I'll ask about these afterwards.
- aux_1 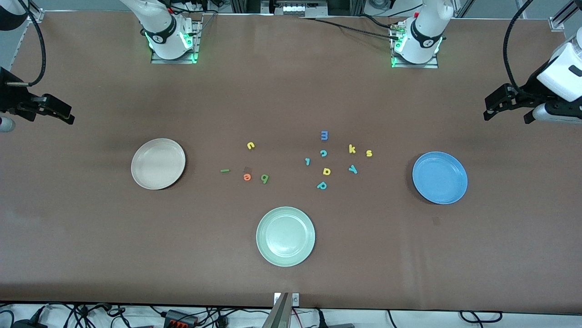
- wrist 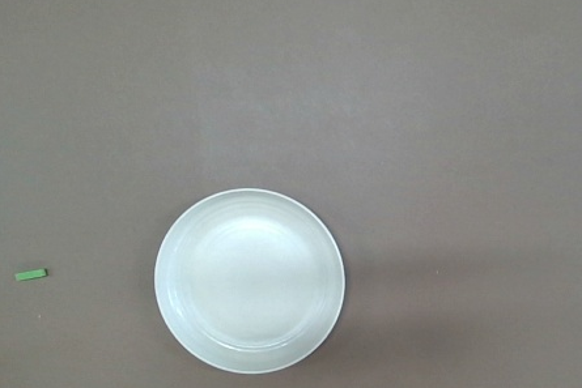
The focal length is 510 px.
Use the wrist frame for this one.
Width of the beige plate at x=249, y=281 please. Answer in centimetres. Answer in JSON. {"result_cm": 19.8}
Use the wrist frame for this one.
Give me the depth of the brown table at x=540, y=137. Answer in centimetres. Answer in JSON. {"result_cm": 53.5}
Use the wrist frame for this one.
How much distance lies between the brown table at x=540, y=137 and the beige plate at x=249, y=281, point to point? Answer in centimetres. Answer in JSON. {"result_cm": 34.8}
